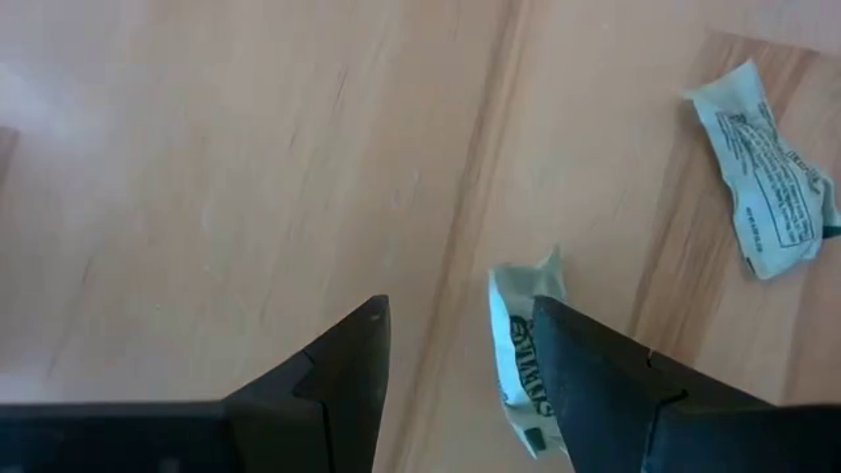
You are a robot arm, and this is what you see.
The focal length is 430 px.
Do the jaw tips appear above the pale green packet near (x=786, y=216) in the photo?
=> no
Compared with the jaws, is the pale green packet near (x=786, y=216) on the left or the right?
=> right
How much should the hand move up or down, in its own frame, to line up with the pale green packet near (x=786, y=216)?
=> up by 23 mm
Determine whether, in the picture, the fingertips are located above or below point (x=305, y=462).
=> above
